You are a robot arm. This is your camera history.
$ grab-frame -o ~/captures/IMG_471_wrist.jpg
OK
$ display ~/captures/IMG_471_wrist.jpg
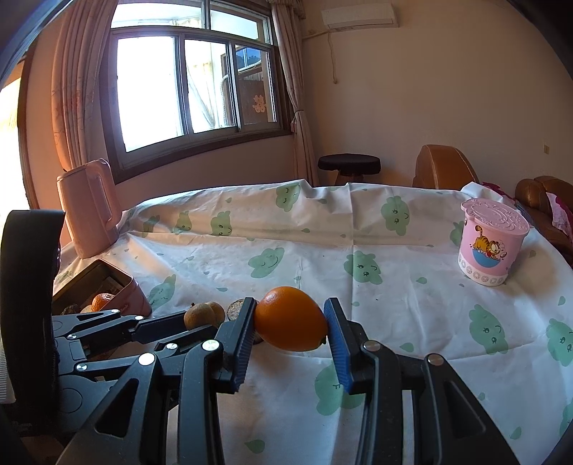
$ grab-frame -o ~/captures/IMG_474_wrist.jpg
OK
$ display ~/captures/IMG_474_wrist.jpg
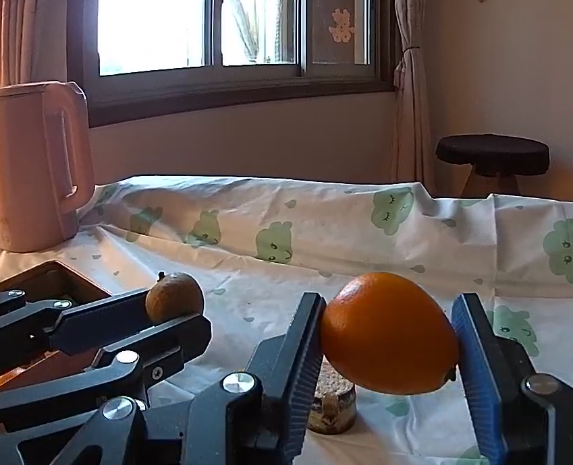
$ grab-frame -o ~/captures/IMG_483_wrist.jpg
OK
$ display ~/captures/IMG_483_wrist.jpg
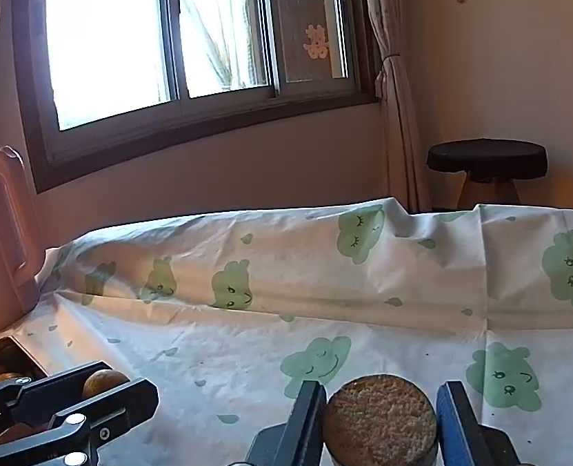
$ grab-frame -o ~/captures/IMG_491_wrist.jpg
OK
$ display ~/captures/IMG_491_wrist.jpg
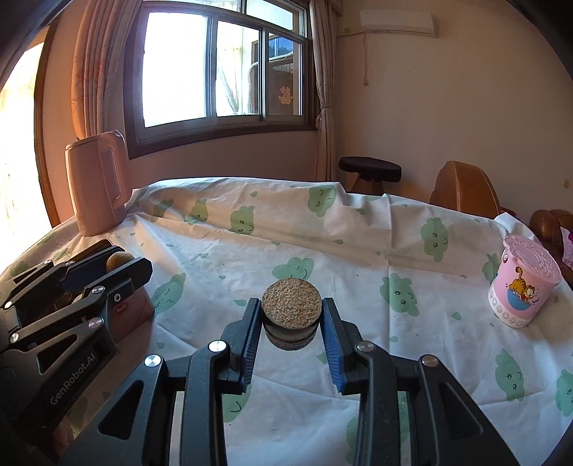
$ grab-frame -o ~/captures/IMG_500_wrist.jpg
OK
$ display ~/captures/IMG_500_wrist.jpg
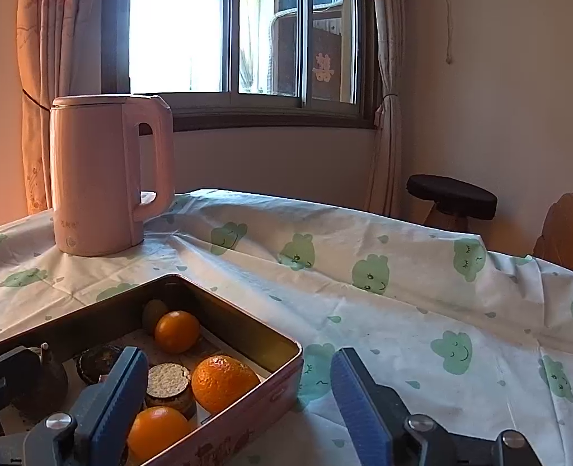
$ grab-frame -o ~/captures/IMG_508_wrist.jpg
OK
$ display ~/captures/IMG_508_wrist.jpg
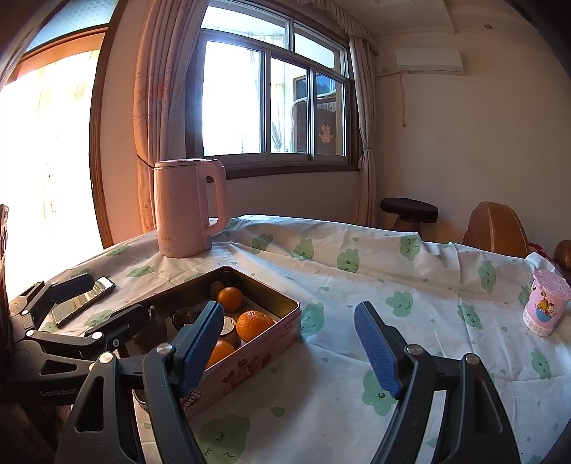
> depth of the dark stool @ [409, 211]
around 173.4 cm
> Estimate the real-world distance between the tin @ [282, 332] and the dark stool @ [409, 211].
around 191.3 cm
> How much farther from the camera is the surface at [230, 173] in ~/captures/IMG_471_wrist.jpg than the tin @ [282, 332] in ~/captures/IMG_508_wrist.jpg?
139.0 cm
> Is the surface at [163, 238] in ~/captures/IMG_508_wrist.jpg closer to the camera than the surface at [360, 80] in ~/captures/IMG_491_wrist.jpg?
yes
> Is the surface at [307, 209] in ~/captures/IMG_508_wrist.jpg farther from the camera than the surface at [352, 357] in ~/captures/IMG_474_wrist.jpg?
yes
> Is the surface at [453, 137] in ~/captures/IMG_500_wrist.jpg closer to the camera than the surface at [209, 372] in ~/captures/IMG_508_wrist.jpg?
no
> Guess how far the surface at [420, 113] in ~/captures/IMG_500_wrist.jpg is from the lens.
around 230.8 cm
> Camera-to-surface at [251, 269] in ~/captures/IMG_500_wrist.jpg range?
around 39.2 cm
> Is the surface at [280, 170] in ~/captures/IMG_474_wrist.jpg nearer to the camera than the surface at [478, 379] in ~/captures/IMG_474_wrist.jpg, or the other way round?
the surface at [478, 379] in ~/captures/IMG_474_wrist.jpg
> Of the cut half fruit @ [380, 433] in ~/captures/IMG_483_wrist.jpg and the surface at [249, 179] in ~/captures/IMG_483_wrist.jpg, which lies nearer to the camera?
the cut half fruit @ [380, 433] in ~/captures/IMG_483_wrist.jpg
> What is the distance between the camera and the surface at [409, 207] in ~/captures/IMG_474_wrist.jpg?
around 39.1 cm
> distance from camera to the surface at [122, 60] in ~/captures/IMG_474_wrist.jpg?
around 129.4 cm
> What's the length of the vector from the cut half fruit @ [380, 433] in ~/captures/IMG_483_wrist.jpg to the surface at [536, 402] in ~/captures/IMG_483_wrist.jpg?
around 14.9 cm
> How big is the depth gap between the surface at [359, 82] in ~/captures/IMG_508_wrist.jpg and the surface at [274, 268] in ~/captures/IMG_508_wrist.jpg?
around 131.9 cm
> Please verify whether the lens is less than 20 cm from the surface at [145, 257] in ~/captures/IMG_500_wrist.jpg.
no
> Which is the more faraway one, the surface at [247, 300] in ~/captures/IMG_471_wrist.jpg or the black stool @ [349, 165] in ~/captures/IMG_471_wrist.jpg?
the black stool @ [349, 165] in ~/captures/IMG_471_wrist.jpg
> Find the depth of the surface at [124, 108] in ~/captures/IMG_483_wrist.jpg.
around 139.9 cm
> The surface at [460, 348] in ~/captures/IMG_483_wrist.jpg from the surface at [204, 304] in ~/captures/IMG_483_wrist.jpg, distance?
around 23.4 cm
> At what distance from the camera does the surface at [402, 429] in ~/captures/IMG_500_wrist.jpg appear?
around 7.4 cm
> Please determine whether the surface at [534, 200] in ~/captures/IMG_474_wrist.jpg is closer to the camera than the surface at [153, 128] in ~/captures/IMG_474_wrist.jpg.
yes
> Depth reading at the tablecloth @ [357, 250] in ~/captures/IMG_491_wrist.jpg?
around 27.8 cm
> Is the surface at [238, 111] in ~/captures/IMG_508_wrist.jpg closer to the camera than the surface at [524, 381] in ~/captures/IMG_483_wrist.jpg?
no
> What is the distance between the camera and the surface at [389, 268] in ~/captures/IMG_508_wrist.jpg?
around 36.2 cm
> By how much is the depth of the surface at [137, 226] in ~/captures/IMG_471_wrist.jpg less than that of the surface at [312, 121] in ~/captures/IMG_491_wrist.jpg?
158.5 cm
